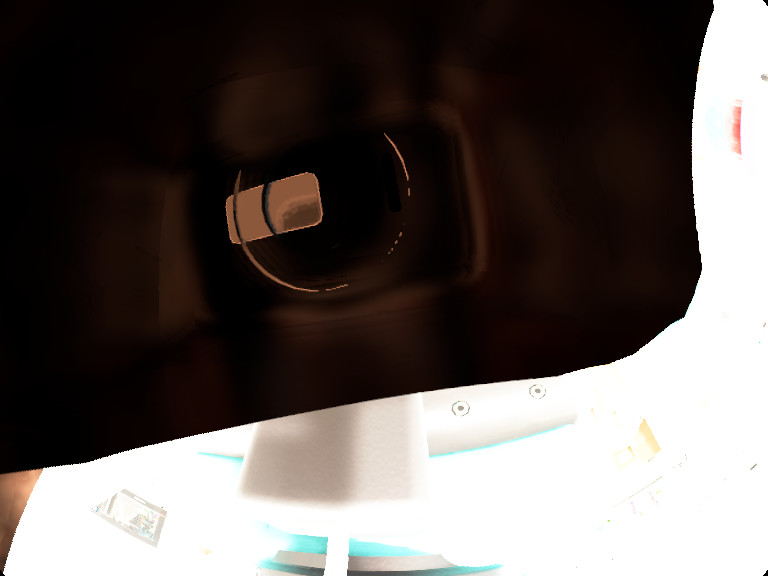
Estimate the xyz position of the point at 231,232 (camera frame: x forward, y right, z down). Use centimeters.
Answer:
(6.1, -3.6, -1.3)

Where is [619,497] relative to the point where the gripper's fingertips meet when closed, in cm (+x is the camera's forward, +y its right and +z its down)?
(306.4, 470.8, 418.3)

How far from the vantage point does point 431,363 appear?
0.080 ft

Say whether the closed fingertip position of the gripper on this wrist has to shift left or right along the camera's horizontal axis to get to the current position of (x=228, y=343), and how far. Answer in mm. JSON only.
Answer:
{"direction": "left", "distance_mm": 25}

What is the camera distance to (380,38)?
1.11 inches

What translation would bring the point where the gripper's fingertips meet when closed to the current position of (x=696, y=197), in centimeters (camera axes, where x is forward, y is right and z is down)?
(72.2, 181.2, -52.7)

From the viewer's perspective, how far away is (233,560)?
122.5 cm

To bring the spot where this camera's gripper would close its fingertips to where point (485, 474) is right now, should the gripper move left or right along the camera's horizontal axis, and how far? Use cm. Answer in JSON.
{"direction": "right", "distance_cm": 2.4}

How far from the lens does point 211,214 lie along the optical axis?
6.1cm

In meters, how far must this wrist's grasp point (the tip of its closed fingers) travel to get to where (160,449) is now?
0.789

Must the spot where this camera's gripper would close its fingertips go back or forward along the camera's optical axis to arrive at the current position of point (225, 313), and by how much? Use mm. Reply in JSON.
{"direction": "back", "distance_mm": 97}

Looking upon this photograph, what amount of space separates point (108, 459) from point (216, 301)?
415 millimetres

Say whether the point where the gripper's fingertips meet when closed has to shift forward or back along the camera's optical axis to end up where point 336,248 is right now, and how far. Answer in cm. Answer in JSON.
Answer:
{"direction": "back", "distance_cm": 9.8}

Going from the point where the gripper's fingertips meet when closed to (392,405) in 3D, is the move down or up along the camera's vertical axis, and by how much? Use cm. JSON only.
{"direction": "down", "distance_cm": 1.7}

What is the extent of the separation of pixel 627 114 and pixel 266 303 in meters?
0.068

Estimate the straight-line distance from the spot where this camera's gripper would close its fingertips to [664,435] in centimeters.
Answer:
175.0

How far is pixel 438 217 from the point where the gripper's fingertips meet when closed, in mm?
103

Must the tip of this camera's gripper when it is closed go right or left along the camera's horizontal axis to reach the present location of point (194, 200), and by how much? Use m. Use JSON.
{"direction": "left", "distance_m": 0.045}

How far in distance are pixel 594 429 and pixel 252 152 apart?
10.828ft

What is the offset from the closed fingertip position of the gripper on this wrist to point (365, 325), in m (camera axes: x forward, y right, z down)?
(-0.115, 0.000, 0.003)
